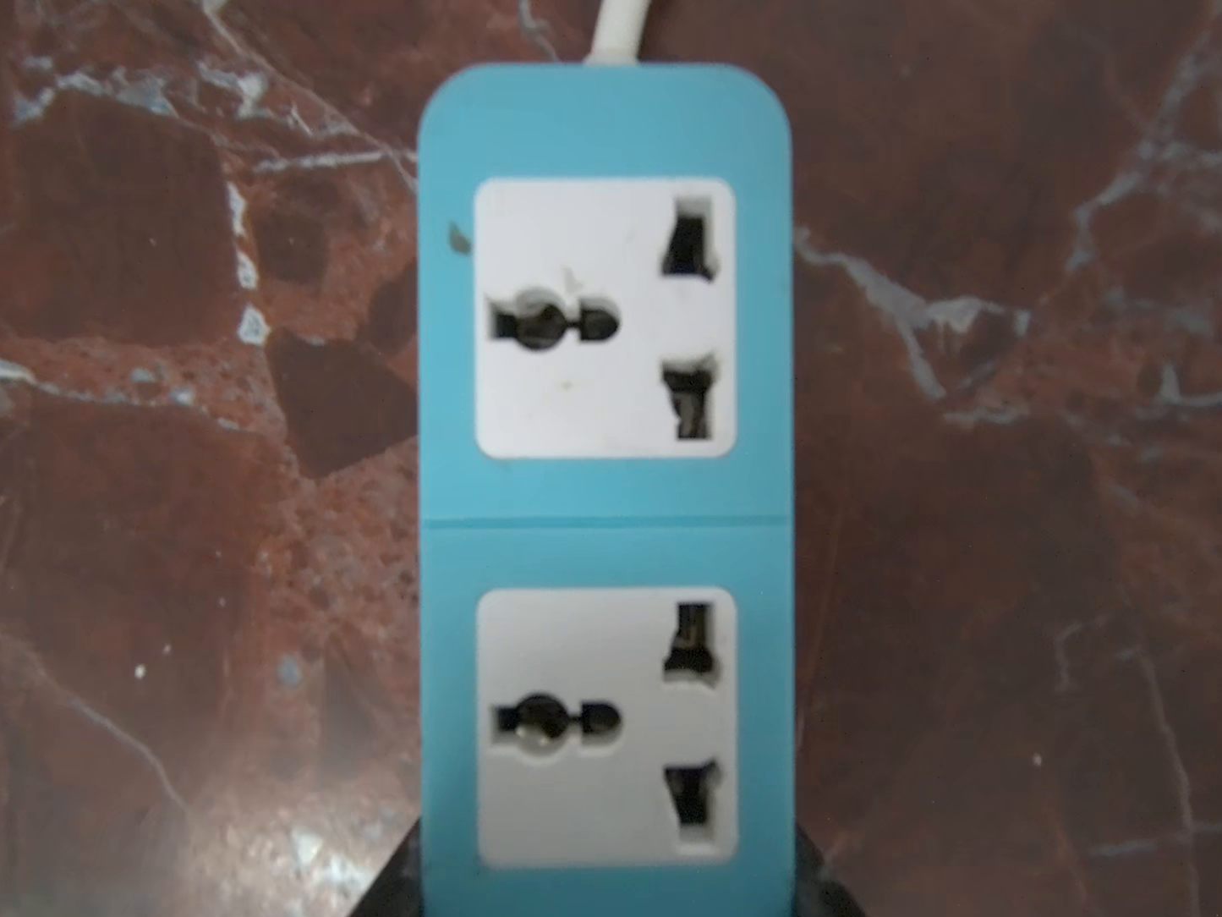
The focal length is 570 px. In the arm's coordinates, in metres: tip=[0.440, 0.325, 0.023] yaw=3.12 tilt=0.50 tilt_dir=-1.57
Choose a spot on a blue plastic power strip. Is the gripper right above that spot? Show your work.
Blue plastic power strip: at (605, 518)
Where the gripper would land: (593, 838)
Error right in the picture ≈ 0.001 m
Error up in the picture ≈ 0.049 m
Picture right, in the arm's axes = (cos(yaw), sin(yaw)) = (cos(3.12), sin(3.12)) = (-1.000, 0.022)
Picture up, in the arm's axes = (-sin(yaw), cos(yaw)) = (-0.022, -1.000)
Move = error right × picture right + error up × picture up = 0.001 × (-1.000, 0.022) + 0.049 × (-0.022, -1.000) = (-0.002, -0.049) m
New position = tip + move = (0.440, 0.325) + (-0.002, -0.049) = (0.438, 0.276) m
Distance to move = √((-0.002)² + (-0.049)²) = 0.049 m
Lined up (within 0.02 m)? 0.049 ≥ 0.02, so no
